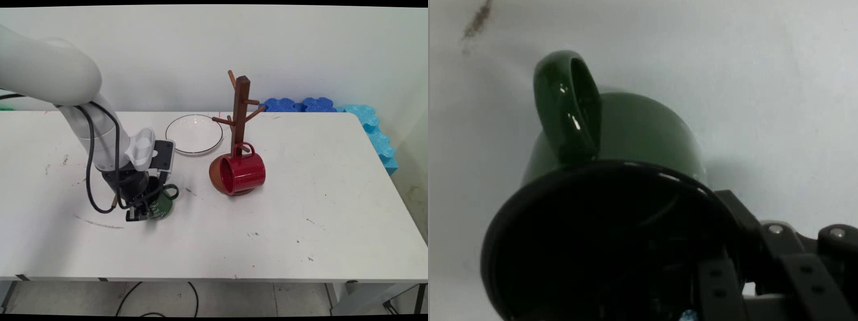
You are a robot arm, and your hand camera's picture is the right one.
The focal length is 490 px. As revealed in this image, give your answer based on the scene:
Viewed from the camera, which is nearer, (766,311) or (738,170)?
(766,311)

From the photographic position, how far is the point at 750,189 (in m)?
0.242

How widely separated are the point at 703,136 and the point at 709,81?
2.6cm

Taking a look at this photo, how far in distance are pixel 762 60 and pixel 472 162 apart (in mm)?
147

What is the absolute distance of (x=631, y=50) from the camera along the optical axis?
0.228 m

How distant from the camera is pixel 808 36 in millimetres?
226

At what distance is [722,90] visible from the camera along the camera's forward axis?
232 mm

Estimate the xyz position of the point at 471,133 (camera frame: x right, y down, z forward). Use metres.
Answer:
(-0.084, -0.013, 0.237)

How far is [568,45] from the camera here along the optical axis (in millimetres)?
228

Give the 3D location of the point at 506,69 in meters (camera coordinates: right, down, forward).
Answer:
(-0.064, -0.043, 0.231)

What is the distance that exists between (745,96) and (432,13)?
0.149 metres

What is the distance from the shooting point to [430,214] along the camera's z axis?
24.7 cm

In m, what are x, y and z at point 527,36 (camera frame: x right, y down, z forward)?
(-0.054, -0.057, 0.227)

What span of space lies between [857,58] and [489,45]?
0.554 feet

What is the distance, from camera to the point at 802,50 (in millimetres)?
227

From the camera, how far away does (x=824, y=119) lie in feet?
0.770

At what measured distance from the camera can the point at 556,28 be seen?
8.91 inches

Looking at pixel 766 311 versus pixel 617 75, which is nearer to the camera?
pixel 766 311

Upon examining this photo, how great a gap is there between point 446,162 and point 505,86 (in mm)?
49

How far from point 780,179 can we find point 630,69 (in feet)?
0.297
